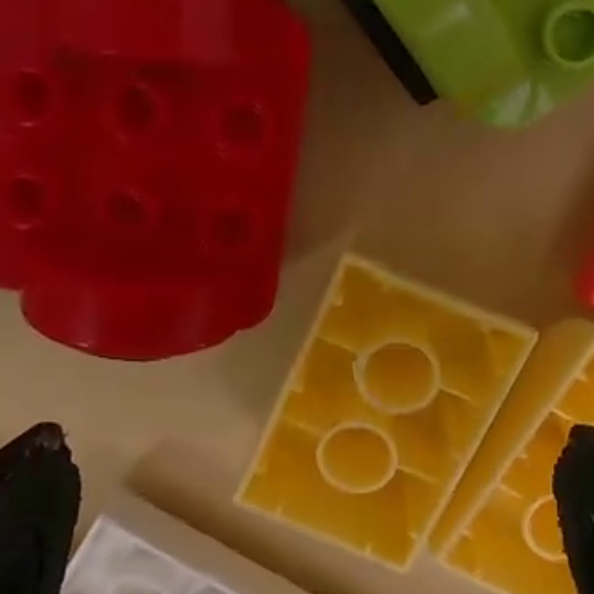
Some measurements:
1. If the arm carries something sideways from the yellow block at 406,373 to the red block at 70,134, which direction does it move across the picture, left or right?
Left
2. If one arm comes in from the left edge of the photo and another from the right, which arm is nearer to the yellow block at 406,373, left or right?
Right
